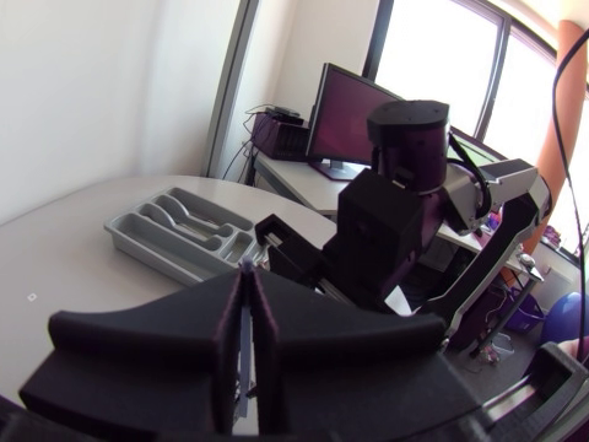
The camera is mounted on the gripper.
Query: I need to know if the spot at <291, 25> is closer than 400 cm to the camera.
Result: Yes
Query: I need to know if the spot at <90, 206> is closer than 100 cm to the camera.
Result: Yes
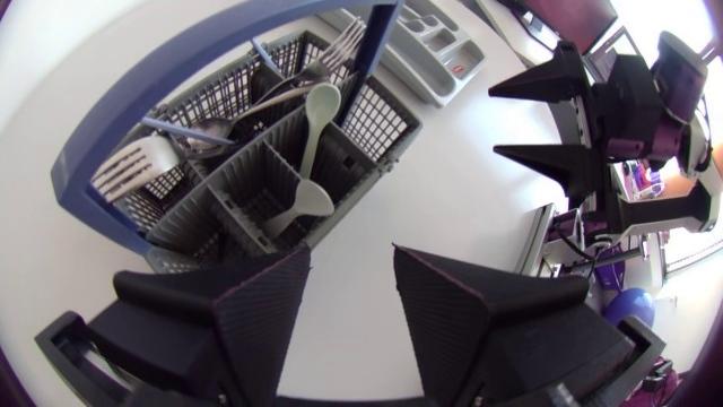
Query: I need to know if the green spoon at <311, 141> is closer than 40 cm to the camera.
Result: Yes
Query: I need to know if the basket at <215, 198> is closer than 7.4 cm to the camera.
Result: No
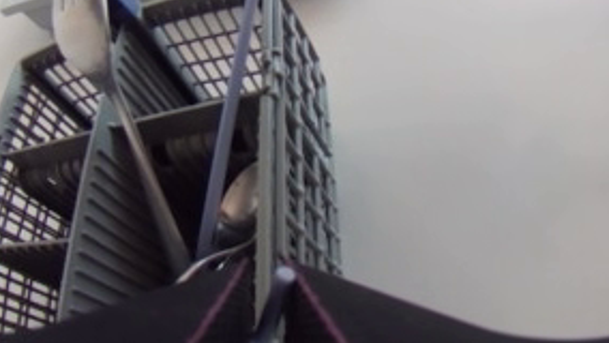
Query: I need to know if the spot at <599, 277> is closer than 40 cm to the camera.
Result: Yes
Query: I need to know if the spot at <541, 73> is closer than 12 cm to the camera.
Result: No
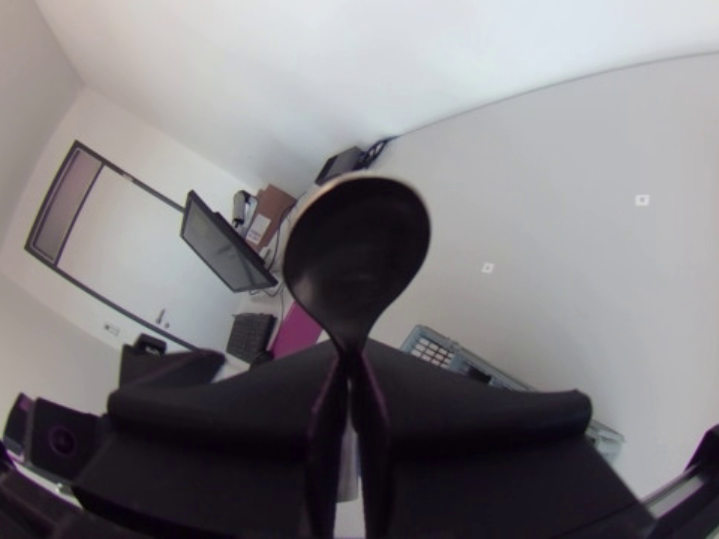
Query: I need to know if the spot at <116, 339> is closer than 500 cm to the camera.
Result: Yes
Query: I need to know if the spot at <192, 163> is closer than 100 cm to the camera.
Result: No
